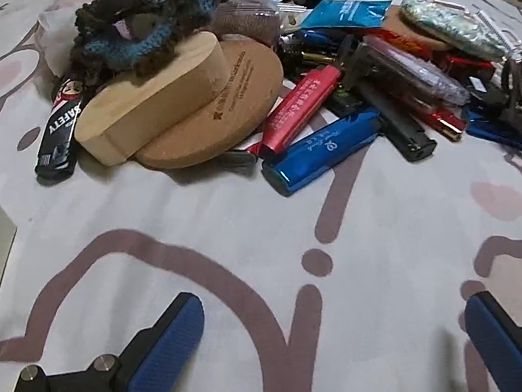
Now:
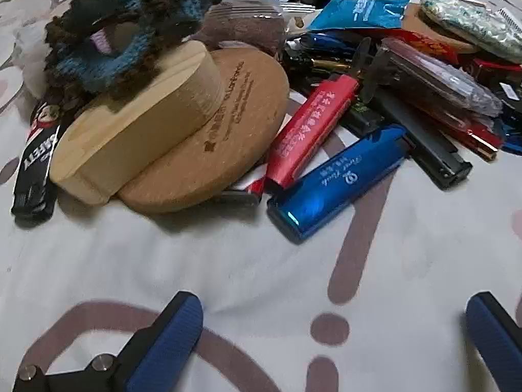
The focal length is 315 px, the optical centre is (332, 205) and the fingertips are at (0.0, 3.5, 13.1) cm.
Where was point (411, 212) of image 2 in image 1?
[382, 177]
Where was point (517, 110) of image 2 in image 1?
[484, 100]
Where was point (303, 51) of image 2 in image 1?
[295, 45]
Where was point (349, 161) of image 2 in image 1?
[331, 134]
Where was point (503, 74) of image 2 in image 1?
[474, 69]
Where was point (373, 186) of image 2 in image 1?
[350, 155]
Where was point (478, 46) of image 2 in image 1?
[450, 44]
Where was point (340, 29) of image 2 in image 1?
[328, 27]
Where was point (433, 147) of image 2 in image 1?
[403, 127]
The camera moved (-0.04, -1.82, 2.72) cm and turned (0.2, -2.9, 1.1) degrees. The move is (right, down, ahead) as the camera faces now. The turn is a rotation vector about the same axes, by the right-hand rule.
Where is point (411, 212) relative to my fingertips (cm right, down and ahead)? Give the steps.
Match in image 1: (382, 177)
Lens distortion: small
With the camera's turn undone = (382, 177) rotated by (-0.2, 2.9, -1.1) degrees = (398, 177)
Parallax in y = 177 − 212 = -35 px
Pixels from centre = 177 − 205 = -28 px
Depth = (focal length × move down − pixels from centre × move ahead) ÷ parallax = (315 × (-1.82) − (-28) × 2.72) ÷ (-35) = (-573.3 − (-76.16)) ÷ (-35) = -497.14 ÷ (-35) = 14.2 cm
Right of the camera = (x − centre x) × depth ÷ focal length = (411 − 332) × 14.2 ÷ 315 = 3.6 cm
Down from the camera = (y − centre y) × depth ÷ focal length = (212 − 205) × 14.2 ÷ 315 = 0.3 cm
Offset = (right, down, depth) − fingertips = (3.6, 0.3, 14.2) − (0.0, 3.5, 13.1) = (3.6, -3.2, 1.1) cm
Between the fingers? no
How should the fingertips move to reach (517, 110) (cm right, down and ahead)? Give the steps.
Match in image 1: (484, 100)
Lens distortion: too large to triangulate
Depth ≈ 18.4 cm
Right of the camera ≈ 12.9 cm
Down from the camera ≈ -6.6 cm
Offset = (right, down, depth) − fingertips = (12.9, -6.6, 18.4) − (0.0, 3.5, 13.1) = (12.9, -10.1, 5.3) cm
Between the fingers? no
